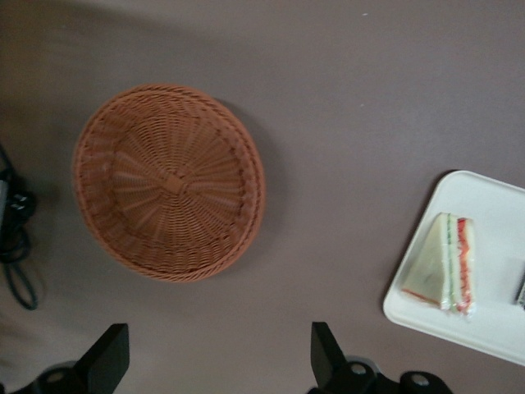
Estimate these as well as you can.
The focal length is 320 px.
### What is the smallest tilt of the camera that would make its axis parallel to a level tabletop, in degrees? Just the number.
76

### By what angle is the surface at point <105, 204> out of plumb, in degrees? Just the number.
37

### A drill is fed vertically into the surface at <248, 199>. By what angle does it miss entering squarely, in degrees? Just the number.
60

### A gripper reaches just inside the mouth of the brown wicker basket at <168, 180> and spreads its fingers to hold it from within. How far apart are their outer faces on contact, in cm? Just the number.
27.4

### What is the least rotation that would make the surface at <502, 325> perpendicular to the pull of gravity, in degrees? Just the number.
0

